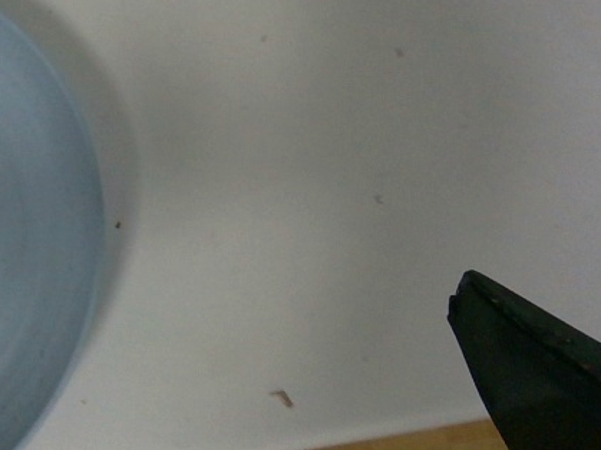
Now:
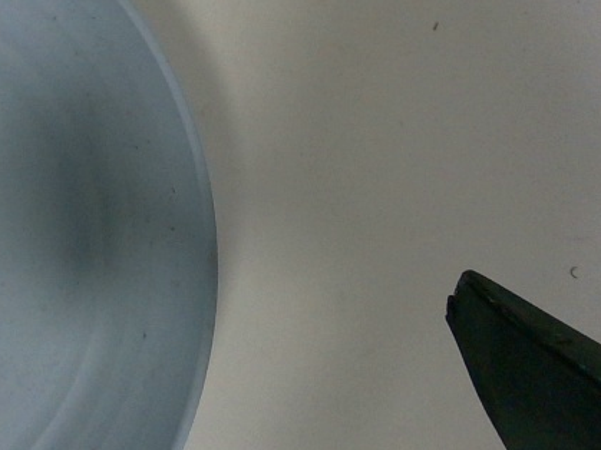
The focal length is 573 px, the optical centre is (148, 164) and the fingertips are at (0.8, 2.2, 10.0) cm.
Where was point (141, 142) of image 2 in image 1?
[59, 138]
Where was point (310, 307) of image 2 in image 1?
[191, 243]
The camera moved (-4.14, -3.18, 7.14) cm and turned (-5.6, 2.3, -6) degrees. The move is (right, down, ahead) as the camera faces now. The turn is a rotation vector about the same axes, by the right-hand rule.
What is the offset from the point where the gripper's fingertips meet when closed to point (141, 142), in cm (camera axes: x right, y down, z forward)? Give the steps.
Match in image 1: (59, 138)
Lens distortion: small
With the camera's turn undone = (59, 138) rotated by (5.6, -2.3, 6) degrees = (41, 71)
Parallax in x = 41 − 141 = -100 px
Pixels from centre = 41 − 148 = -107 px
Depth = (focal length × move right − pixels from centre × move ahead) / parallax = (573 × (-4.14) − (-107) × 7.14) / (-100) = (-2372.22 − (-763.98)) / (-100) = -1608.24 / (-100) = 16.1 cm
Right of the camera = (x − centre x) × depth / focal length = (141 − 148) × 16.1 / 573 = -0.2 cm
Down from the camera = (y − centre y) × depth / focal length = (142 − 164) × 16.1 / 573 = -0.6 cm
Offset = (right, down, depth) − fingertips = (-0.2, -0.6, 16.1) − (0.8, 2.2, 10.0) = (-1.0, -2.8, 6.1) cm
If I closed now, would that point be between the fingertips? no
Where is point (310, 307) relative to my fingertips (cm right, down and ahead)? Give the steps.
Match in image 1: (191, 243)
Lens distortion: small
With the camera's turn undone = (191, 243) rotated by (5.6, -2.3, 6) degrees = (162, 189)
Parallax in x = 162 − 310 = -148 px
Pixels from centre = 162 − 148 = 14 px
Depth = (focal length × move right − pixels from centre × move ahead) / parallax = (573 × (-4.14) − 14 × 7.14) / (-148) = (-2372.22 − 99.96) / (-148) = -2472.18 / (-148) = 16.7 cm
Right of the camera = (x − centre x) × depth / focal length = (310 − 148) × 16.7 / 573 = 4.7 cm
Down from the camera = (y − centre y) × depth / focal length = (307 − 164) × 16.7 / 573 = 4.2 cm
Offset = (right, down, depth) − fingertips = (4.7, 4.2, 16.7) − (0.8, 2.2, 10.0) = (3.9, 2.0, 6.7) cm
If I closed now, would that point be between the fingertips? no
